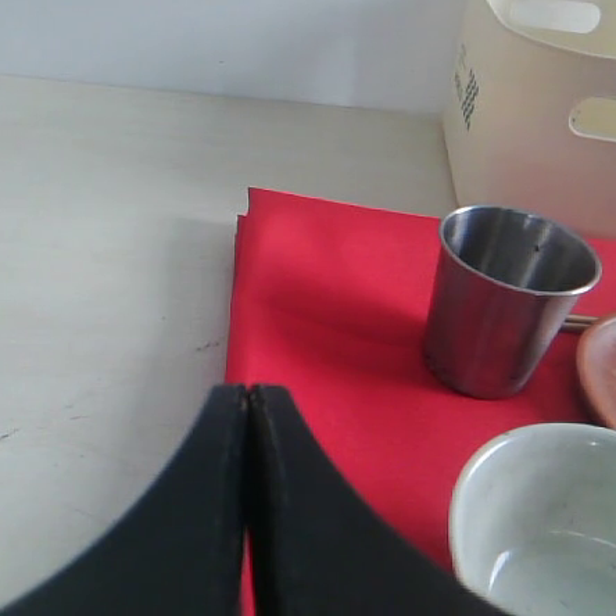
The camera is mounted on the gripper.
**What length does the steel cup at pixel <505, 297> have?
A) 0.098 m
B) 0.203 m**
A) 0.098 m

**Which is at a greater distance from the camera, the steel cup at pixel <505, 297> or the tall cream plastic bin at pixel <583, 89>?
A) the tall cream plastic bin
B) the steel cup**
A) the tall cream plastic bin

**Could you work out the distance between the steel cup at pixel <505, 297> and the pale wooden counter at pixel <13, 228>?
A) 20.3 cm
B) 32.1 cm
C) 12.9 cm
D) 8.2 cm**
B) 32.1 cm

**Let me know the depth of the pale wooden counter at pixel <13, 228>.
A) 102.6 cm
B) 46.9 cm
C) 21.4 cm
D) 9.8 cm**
B) 46.9 cm

